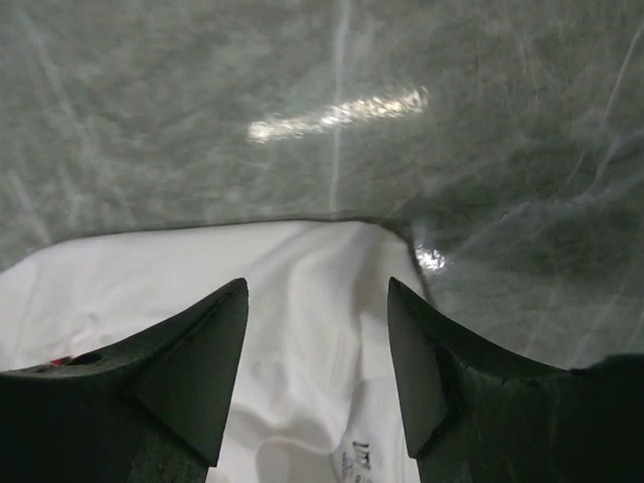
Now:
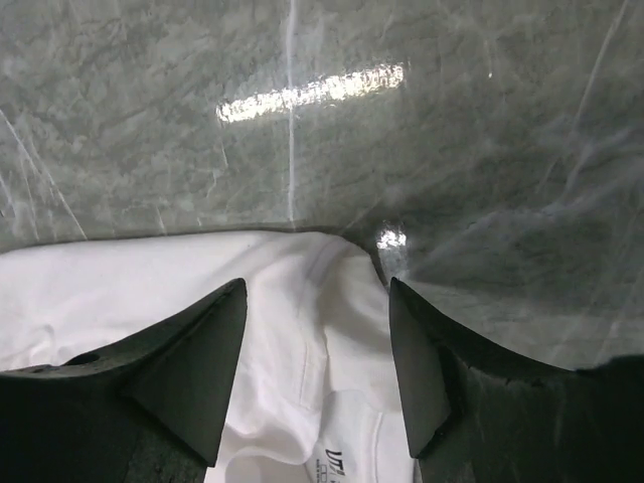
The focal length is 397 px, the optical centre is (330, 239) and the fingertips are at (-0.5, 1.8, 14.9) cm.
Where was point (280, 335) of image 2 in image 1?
[315, 322]
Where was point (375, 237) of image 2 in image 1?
[413, 227]
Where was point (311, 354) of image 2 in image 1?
[344, 341]
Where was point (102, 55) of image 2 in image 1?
[168, 60]
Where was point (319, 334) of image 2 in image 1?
[354, 321]
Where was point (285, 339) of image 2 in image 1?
[320, 326]
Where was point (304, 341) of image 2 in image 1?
[339, 328]
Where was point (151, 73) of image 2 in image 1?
[212, 76]
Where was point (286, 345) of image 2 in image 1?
[320, 332]
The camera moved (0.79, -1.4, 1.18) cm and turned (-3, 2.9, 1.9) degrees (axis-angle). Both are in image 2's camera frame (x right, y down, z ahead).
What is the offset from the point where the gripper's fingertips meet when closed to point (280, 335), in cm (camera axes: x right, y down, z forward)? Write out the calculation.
Match in image 1: (315, 322)
Lens distortion: small
With the camera's turn undone = (315, 322) rotated by (3, -2.9, -1.9) degrees = (297, 302)
Parallax in y = 302 − 335 = -33 px
Pixels from centre = 302 − 239 = 63 px
Depth = (focal length × move down − pixels from centre × move ahead) ÷ parallax = (397 × (-1.4) − 63 × 1.18) ÷ (-33) = (-555.8 − 74.34) ÷ (-33) = -630.14 ÷ (-33) = 19.1 cm
Right of the camera = (x − centre x) × depth ÷ focal length = (280 − 330) × 19.1 ÷ 397 = -2.4 cm
Down from the camera = (y − centre y) × depth ÷ focal length = (335 − 239) × 19.1 ÷ 397 = 4.6 cm
From the fingertips = (right, down, depth) − fingertips = (-2.4, 4.6, 19.1) − (-0.5, 1.8, 14.9) = (-1.9, 2.8, 4.2) cm
Between the fingers? no
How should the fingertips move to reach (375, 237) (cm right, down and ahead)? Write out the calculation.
Match in image 1: (413, 227)
Lens distortion: small
With the camera's turn undone = (413, 227) rotated by (3, -2.9, -1.9) degrees = (392, 204)
Parallax in y = 204 − 237 = -33 px
Pixels from centre = 204 − 239 = -35 px
Depth = (focal length × move down − pixels from centre × move ahead) ÷ parallax = (397 × (-1.4) − (-35) × 1.18) ÷ (-33) = (-555.8 − (-41.3)) ÷ (-33) = -514.5 ÷ (-33) = 15.6 cm
Right of the camera = (x − centre x) × depth ÷ focal length = (375 − 330) × 15.6 ÷ 397 = 1.8 cm
Down from the camera = (y − centre y) × depth ÷ focal length = (237 − 239) × 15.6 ÷ 397 = -0.1 cm
From the fingertips = (right, down, depth) − fingertips = (1.8, -0.1, 15.6) − (-0.5, 1.8, 14.9) = (2.3, -1.9, 0.7) cm
Between the fingers? no
